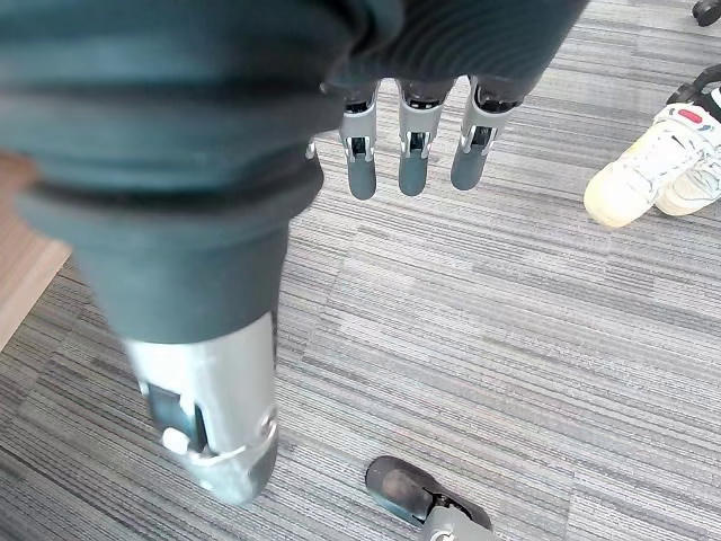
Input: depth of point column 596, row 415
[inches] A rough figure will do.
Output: 19 inches
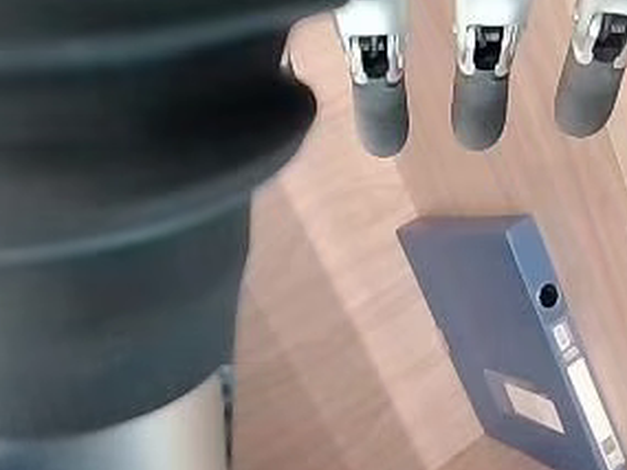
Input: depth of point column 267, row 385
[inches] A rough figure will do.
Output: 19 inches
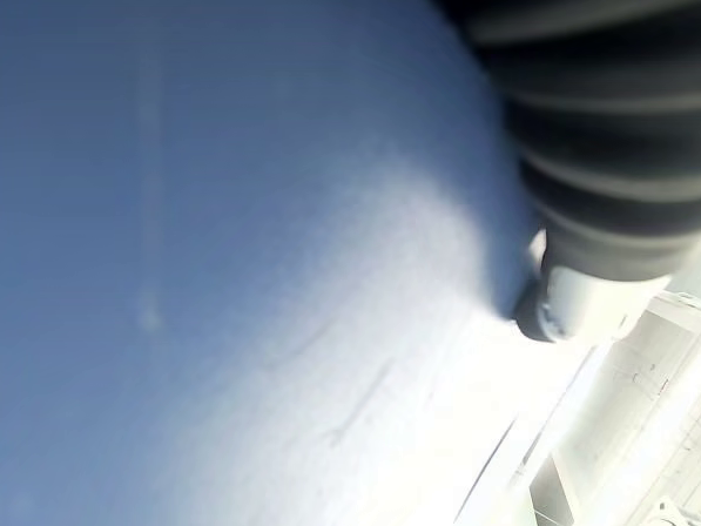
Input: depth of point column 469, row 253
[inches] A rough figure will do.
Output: 4 inches
